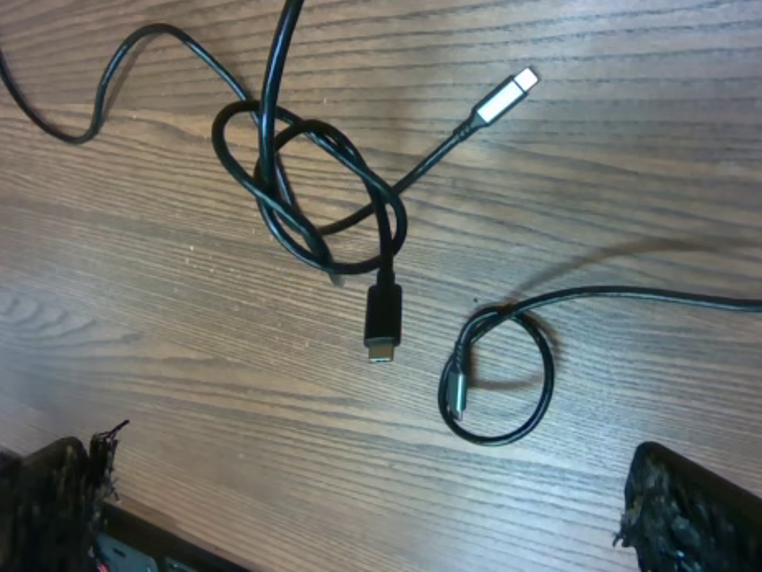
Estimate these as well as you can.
Hey, is the knot near (316, 194) within 4 in of your fingertips right now? (yes/no) no
How far from the tips of my gripper is the stubby black plug near (382, 314)? In inches, please. Tell me briefly. The separation between the fingertips and the stubby black plug near (382, 314) measures 3.4 in.
